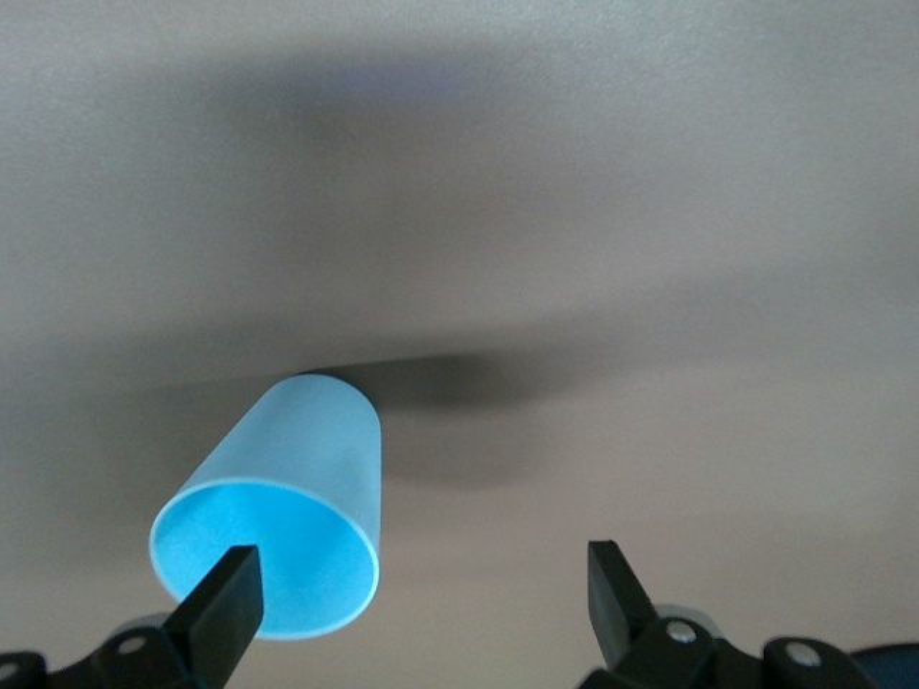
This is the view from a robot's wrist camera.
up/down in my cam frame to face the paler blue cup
up
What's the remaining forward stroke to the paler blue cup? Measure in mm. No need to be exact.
11
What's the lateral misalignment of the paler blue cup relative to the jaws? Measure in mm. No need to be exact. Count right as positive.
-43
